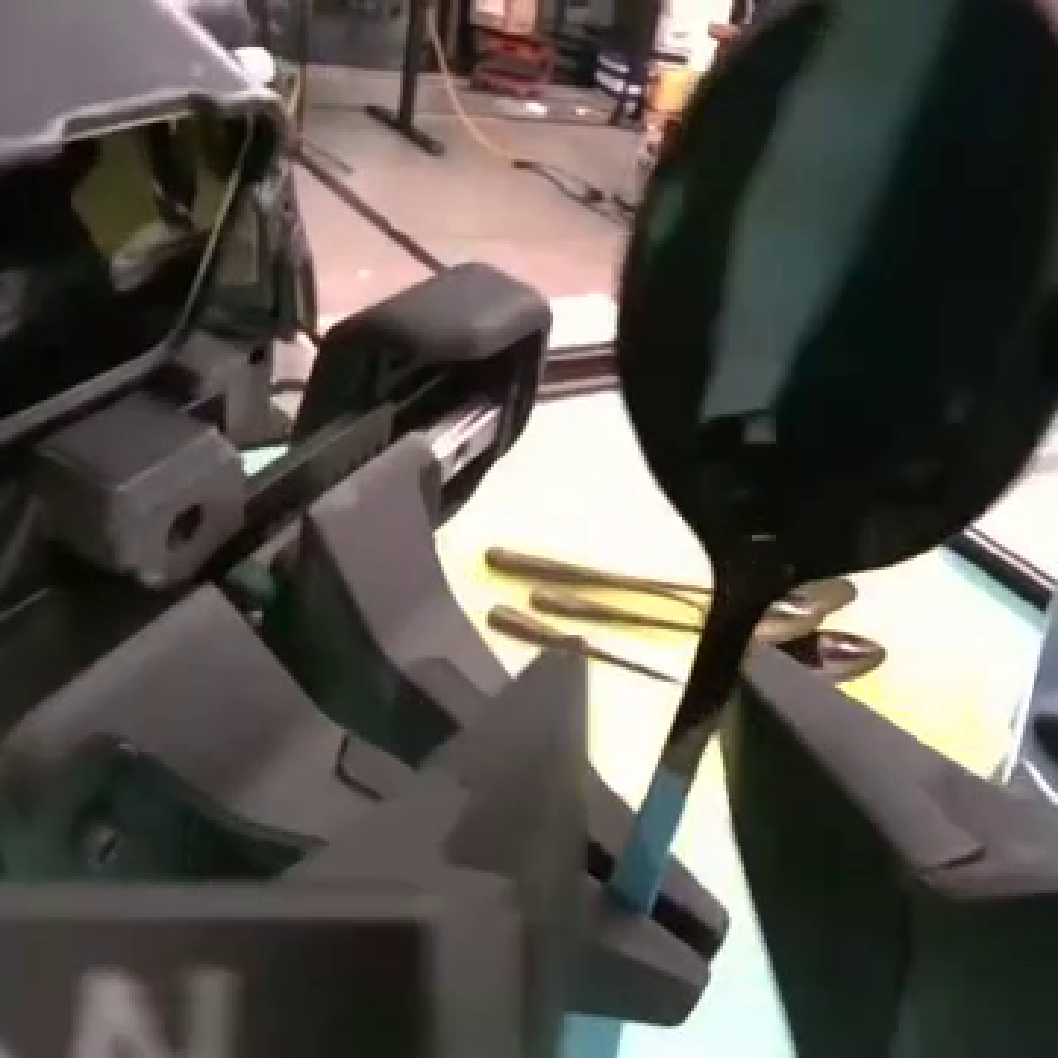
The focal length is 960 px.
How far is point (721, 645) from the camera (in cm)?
9.6
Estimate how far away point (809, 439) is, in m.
0.081
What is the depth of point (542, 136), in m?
4.698
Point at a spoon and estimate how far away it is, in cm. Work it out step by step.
Location: (859, 280)
Edge pixels: (633, 430), (1044, 430)
Size in pixels = 1044 - 633 = 411 px
Actual size ~ 3.4 cm
Distance = focal length * actual size / size in pixels = 960 * 3.4 / 411 = 7.9 cm
